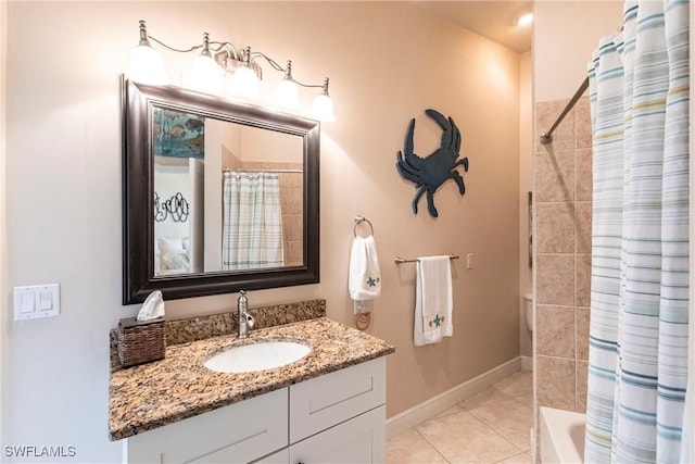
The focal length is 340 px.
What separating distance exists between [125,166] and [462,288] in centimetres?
229

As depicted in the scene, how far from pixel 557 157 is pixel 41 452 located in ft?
8.37

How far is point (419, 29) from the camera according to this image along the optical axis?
7.63ft

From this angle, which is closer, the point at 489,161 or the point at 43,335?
the point at 43,335

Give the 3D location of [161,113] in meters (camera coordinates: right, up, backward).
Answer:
(-0.76, 0.49, -1.39)

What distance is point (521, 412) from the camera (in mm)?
2441

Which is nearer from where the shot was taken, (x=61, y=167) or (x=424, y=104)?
(x=61, y=167)

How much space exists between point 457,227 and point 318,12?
1701mm

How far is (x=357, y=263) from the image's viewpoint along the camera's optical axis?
192 cm

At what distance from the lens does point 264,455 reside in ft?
3.54

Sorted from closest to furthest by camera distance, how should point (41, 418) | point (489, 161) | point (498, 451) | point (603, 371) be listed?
point (603, 371)
point (41, 418)
point (498, 451)
point (489, 161)

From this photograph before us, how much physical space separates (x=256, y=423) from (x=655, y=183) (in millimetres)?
1185

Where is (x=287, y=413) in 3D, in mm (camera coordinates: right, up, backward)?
(-201, -606, -1128)

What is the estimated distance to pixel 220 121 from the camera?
154 centimetres

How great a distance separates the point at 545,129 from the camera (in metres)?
1.80

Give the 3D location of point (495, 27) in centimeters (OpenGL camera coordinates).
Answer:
(114, 157, -259)

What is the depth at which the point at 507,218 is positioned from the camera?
9.77ft

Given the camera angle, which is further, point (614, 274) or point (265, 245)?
point (265, 245)

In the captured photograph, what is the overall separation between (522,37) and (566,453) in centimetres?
288

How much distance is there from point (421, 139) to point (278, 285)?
4.64ft

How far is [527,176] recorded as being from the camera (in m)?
3.04

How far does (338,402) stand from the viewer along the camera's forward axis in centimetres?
125

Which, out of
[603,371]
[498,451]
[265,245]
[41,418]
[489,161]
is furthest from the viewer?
[489,161]
